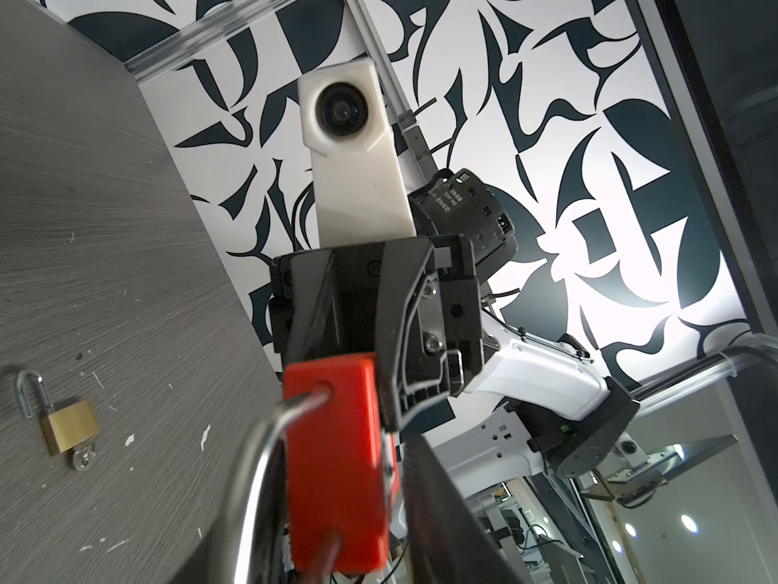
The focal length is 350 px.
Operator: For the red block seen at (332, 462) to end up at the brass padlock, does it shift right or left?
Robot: left
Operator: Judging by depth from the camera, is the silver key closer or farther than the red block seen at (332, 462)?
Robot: farther
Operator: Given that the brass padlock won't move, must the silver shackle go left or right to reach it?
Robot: left
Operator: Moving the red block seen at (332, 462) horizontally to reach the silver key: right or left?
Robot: left
